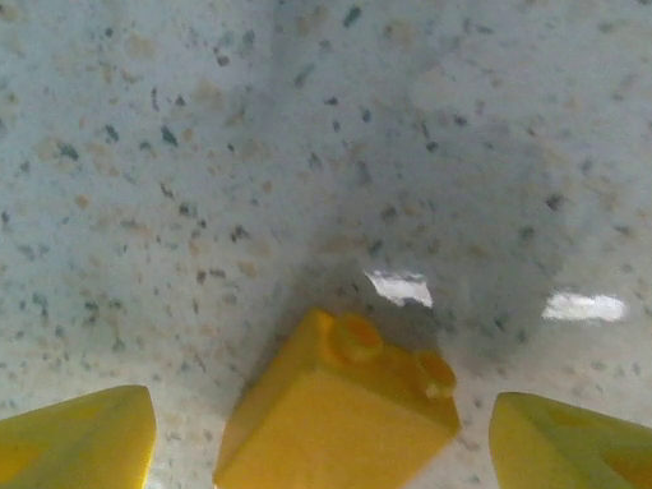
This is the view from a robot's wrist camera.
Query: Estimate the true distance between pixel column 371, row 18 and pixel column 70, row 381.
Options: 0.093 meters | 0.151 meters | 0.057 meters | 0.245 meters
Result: 0.093 meters
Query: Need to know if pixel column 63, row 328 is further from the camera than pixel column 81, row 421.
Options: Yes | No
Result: Yes
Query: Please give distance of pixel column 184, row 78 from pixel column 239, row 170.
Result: 0.016 meters
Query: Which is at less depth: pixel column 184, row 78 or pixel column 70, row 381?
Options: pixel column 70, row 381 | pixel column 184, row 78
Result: pixel column 184, row 78
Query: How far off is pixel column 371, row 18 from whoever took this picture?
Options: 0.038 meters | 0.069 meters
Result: 0.069 meters
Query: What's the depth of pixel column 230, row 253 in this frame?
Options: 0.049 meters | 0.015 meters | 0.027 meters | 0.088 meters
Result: 0.088 meters
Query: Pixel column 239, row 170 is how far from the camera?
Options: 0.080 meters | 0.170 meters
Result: 0.080 meters
